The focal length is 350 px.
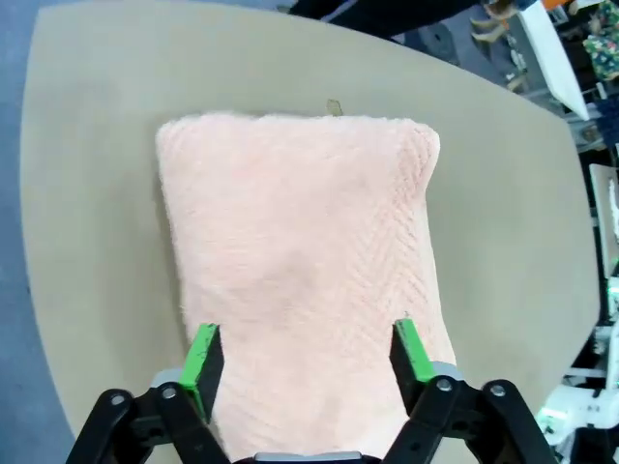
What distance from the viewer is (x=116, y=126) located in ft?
0.668

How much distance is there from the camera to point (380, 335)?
0.295 meters

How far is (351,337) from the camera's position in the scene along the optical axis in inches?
11.04

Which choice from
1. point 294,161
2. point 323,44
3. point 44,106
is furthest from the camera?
point 323,44

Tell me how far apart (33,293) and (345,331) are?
0.761ft

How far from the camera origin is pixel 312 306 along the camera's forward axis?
0.267 meters

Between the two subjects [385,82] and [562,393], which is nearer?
[385,82]

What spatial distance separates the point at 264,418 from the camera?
238mm

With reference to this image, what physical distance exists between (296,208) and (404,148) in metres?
0.119

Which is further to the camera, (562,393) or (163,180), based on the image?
(562,393)

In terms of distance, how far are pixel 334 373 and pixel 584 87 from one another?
10.348 feet

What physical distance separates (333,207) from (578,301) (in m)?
0.743

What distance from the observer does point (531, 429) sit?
7.8 cm

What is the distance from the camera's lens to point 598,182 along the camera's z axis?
1349mm

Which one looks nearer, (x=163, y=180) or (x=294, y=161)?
(x=163, y=180)

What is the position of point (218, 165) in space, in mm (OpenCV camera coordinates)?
(-62, -49, 231)

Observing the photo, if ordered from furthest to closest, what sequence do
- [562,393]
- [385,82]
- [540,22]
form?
[540,22], [562,393], [385,82]

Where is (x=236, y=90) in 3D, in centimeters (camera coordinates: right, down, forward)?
(-5.6, -11.4, 25.3)

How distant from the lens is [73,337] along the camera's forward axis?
17.7 centimetres

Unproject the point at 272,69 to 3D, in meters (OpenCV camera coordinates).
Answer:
(-0.031, -0.142, 0.273)

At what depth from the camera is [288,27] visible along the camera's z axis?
28.8 cm

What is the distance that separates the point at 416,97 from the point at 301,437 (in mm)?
370

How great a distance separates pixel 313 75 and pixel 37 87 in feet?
0.757
